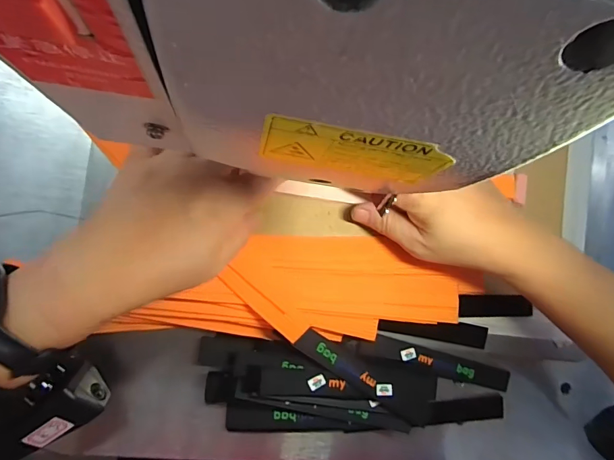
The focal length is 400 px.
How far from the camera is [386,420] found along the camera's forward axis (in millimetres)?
304

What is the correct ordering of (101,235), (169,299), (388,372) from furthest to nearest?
(388,372), (169,299), (101,235)

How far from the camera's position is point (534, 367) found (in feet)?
1.384

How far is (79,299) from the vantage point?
210mm

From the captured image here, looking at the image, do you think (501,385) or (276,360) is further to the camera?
(501,385)

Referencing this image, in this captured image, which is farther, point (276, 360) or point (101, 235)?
point (276, 360)

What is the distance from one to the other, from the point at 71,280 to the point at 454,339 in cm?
28.4

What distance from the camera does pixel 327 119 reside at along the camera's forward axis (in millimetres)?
108

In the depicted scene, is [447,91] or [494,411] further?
[494,411]

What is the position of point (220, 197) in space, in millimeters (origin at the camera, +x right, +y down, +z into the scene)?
(-55, -20, 252)

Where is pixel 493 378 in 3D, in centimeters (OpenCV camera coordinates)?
(15.8, 12.6, 33.6)

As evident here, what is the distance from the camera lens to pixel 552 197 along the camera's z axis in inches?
13.84

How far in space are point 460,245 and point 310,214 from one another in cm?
11.4

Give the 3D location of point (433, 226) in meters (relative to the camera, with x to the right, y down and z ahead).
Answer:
(0.087, -0.003, 0.273)

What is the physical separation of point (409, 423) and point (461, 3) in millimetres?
304

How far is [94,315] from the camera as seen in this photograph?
0.214 meters

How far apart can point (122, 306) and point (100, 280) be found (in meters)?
0.019

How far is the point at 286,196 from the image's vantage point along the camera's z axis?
1.018 ft

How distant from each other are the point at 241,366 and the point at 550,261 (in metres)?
0.227

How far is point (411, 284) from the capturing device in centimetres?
32.0

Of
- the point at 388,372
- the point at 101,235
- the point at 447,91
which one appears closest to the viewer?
the point at 447,91

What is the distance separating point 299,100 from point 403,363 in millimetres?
265

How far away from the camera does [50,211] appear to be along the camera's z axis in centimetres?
28.7
